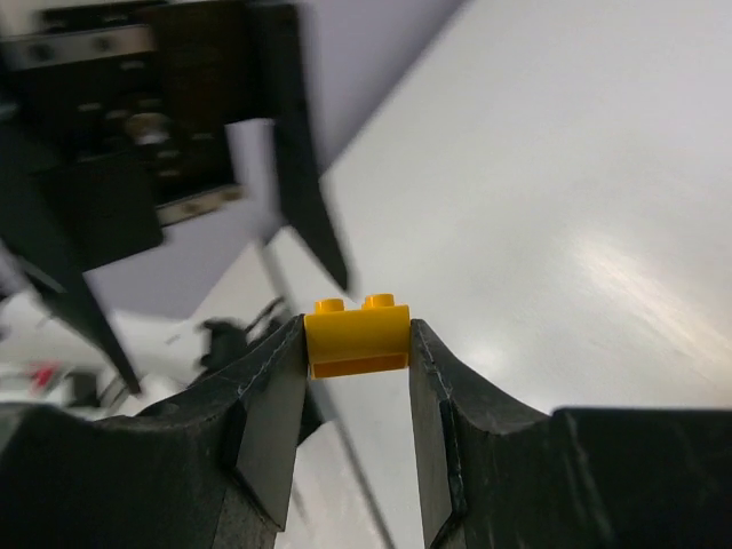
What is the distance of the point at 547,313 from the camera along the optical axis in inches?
16.78

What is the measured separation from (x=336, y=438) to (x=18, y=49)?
0.485 m

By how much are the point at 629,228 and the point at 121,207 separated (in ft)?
1.305

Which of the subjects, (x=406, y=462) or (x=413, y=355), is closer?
(x=413, y=355)

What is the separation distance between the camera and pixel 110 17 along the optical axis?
0.530ft

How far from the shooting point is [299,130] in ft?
0.630

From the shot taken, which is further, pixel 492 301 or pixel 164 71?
pixel 492 301

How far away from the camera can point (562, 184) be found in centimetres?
46.2

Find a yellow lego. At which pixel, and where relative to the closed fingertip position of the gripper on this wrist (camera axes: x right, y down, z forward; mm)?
[356,334], offset (0, 0, -14)

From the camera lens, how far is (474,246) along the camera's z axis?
0.510 m

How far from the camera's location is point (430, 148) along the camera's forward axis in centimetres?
61.3

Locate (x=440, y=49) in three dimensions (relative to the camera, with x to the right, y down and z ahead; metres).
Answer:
(0.099, -0.336, 0.673)

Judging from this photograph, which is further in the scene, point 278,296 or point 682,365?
point 278,296

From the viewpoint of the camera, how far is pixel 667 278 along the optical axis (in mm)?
367

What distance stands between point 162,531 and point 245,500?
0.025 m

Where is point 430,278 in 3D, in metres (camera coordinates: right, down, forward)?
(0.066, 0.007, 0.536)

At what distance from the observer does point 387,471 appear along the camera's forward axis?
48.5 centimetres

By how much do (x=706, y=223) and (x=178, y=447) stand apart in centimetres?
43.0
